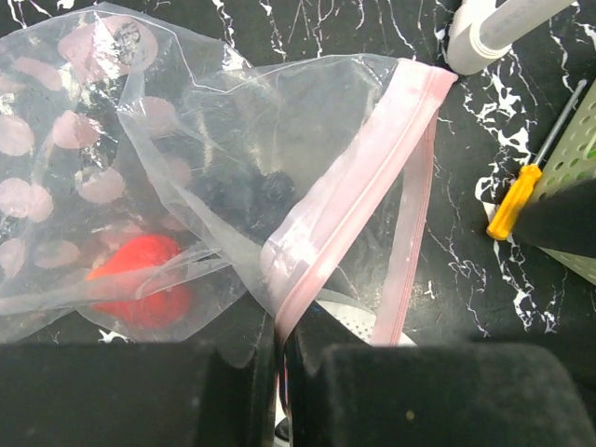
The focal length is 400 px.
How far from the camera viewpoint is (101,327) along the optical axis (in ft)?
1.03

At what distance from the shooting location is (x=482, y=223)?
13.59 inches

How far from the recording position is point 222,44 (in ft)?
1.04

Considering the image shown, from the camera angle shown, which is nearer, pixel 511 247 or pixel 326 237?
pixel 326 237

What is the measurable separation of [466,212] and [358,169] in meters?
0.26

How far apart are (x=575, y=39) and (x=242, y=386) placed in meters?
0.44

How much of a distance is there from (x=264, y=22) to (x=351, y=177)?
0.26m

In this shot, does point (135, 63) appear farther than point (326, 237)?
Yes

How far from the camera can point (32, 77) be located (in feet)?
0.97

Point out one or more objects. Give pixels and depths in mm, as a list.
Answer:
- tray (592, 131): 309 mm
- zip-top bag (86, 168): 304 mm
- zipper (345, 196): 107 mm
- counter (476, 279): 344 mm

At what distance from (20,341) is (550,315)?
439 millimetres

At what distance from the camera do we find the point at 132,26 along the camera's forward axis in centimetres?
30.6

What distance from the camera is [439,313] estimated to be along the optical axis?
1.116 feet

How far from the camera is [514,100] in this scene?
1.146 feet

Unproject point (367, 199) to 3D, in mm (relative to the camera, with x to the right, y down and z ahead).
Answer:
(18, -6, 106)

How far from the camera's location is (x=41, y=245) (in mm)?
301

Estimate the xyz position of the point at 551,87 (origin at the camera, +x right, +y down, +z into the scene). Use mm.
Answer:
(220, -118, 354)

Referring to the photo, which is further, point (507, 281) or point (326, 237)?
point (507, 281)
